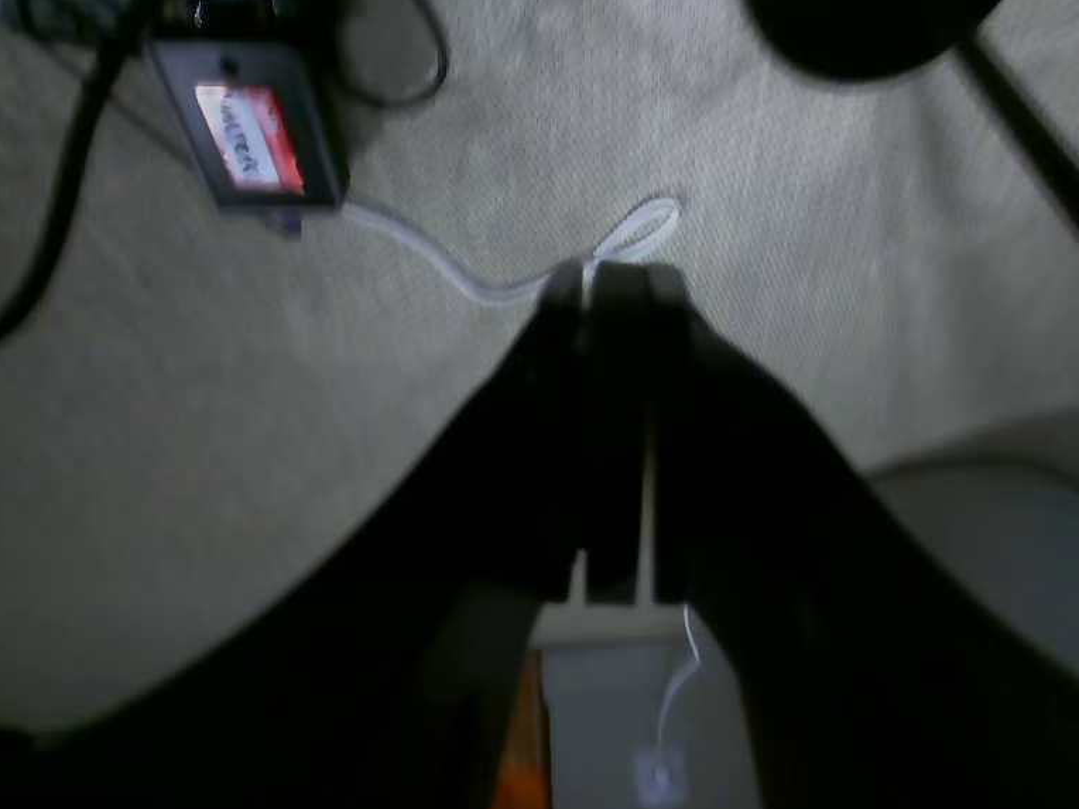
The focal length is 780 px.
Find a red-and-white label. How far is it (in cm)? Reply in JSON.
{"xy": [240, 109], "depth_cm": 51.2}
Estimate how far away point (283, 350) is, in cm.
80.2
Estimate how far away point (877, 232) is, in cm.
76.4
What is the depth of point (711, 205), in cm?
71.8
